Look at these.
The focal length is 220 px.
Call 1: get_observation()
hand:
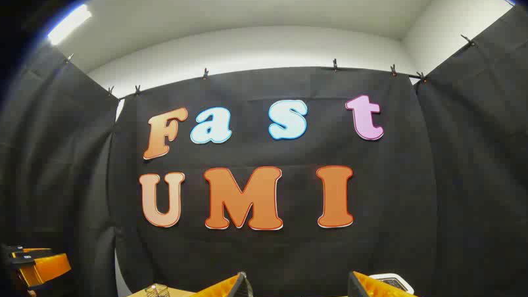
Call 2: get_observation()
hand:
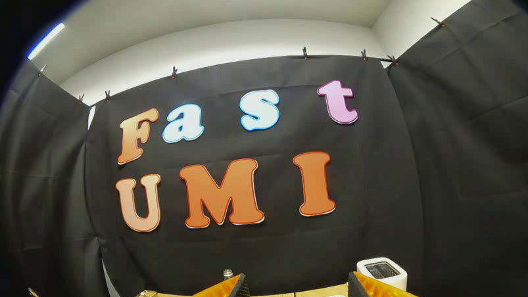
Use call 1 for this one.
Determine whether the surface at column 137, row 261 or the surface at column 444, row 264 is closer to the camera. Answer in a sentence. The surface at column 137, row 261 and the surface at column 444, row 264 differ in depth, and the closer of them is the surface at column 444, row 264.
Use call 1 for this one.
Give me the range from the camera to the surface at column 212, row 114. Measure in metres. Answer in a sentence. The surface at column 212, row 114 sits 1.061 m from the camera.
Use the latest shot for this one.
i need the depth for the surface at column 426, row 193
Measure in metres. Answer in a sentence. The camera sees the surface at column 426, row 193 at a depth of 0.734 m.
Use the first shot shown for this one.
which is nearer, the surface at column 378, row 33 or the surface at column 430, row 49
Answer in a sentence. Out of the surface at column 378, row 33 and the surface at column 430, row 49, closest to the camera is the surface at column 430, row 49.
